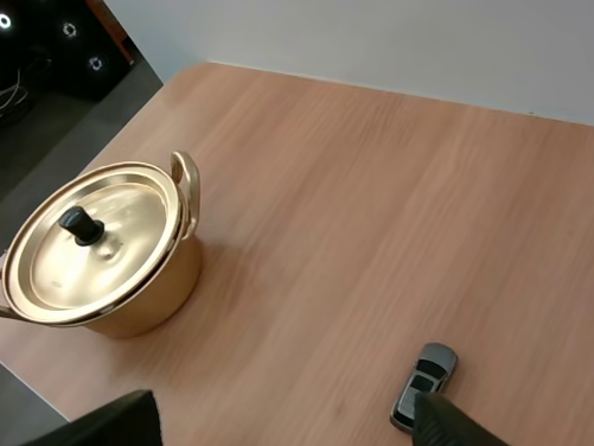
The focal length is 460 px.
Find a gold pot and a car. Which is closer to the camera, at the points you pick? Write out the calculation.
Gold pot: at (104, 259), depth ≈ 37.7 cm
Car: at (434, 368), depth ≈ 31.9 cm
Compare the depths: 31.9 < 37.7
Answer: car
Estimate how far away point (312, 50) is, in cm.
51.8
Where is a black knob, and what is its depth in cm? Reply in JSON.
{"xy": [87, 229], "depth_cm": 37.8}
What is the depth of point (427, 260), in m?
0.385
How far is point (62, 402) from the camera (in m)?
0.408
